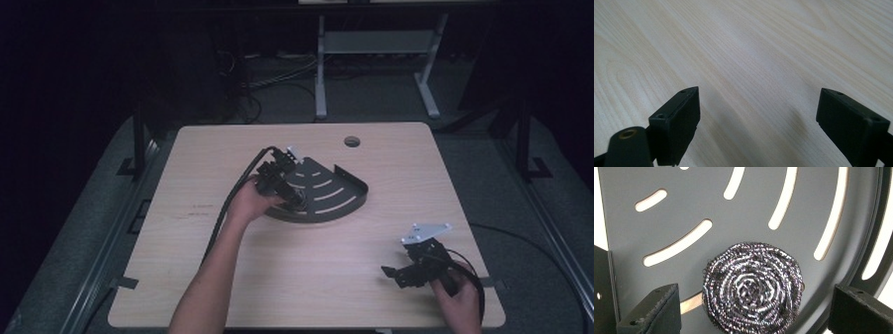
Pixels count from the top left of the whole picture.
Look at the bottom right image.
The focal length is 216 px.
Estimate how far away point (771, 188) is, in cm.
16.4
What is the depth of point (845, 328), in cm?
8.9
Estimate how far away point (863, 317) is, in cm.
7.8
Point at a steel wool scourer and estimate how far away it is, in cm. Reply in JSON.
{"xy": [752, 292], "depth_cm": 11.3}
